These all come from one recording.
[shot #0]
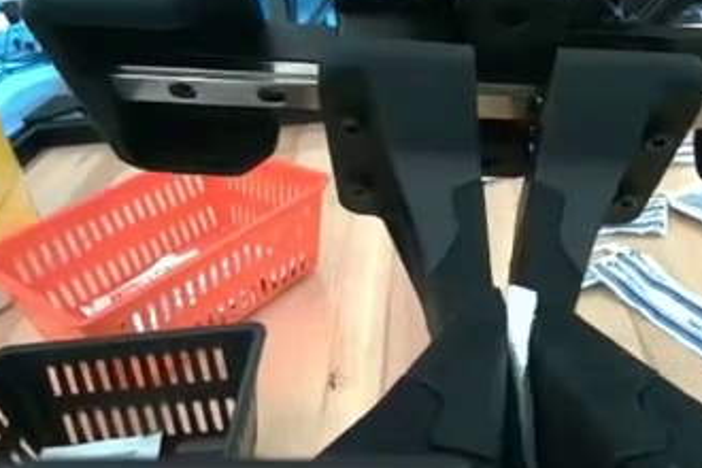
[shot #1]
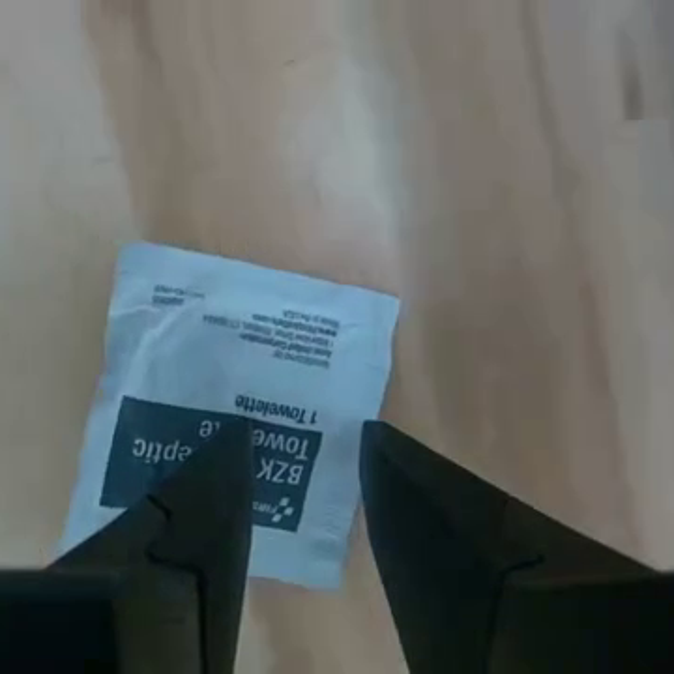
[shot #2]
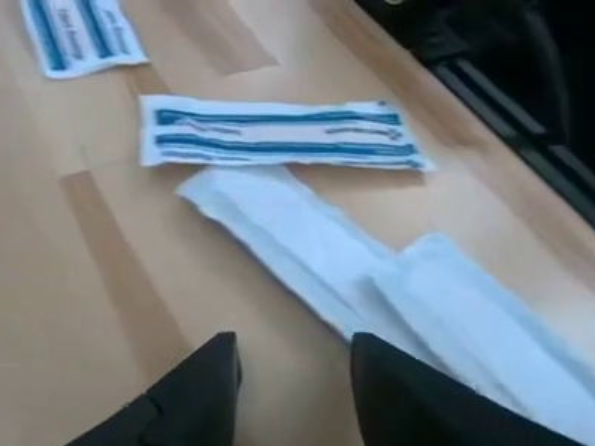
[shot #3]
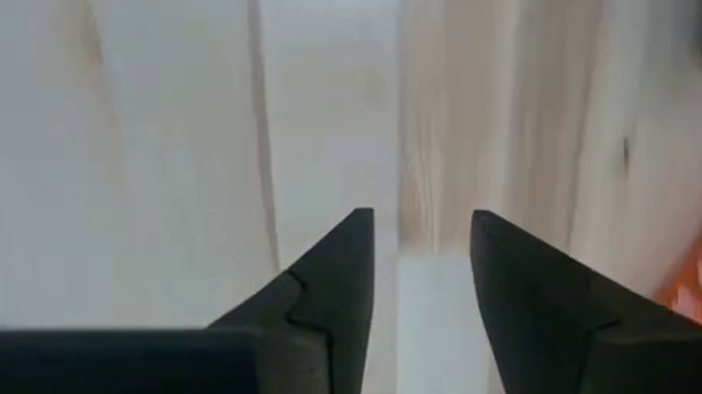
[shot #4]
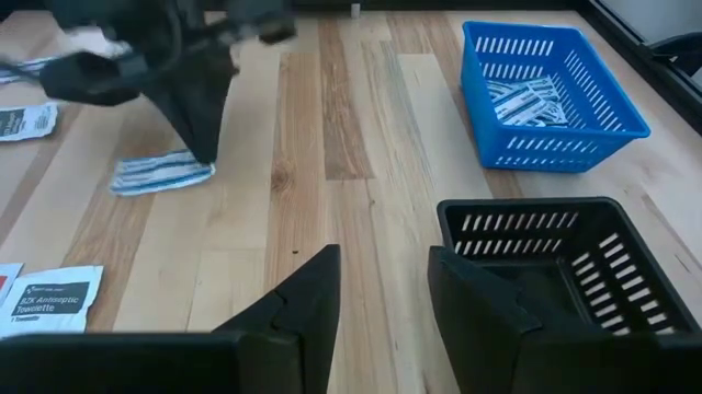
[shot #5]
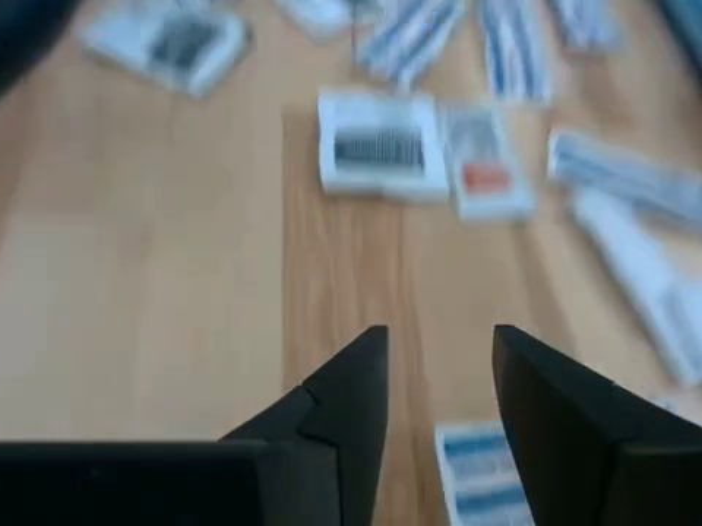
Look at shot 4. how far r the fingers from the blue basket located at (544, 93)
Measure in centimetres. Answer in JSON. {"estimate_cm": 31.1}
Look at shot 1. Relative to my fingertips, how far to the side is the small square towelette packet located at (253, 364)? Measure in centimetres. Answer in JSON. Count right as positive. {"right_cm": -1.0}
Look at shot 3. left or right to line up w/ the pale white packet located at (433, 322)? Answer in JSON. {"estimate": "right"}
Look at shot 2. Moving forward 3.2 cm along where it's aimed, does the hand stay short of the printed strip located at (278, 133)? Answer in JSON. {"estimate": true}
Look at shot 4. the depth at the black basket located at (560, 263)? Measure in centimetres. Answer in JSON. {"estimate_cm": 24.3}
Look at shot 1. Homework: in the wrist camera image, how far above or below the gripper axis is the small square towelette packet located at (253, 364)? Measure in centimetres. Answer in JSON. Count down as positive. {"down_cm": -1.6}
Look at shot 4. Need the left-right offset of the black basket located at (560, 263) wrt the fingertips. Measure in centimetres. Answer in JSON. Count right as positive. {"right_cm": 13.2}
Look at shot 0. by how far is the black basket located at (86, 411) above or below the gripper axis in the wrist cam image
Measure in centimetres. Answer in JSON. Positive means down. {"down_cm": 12.4}
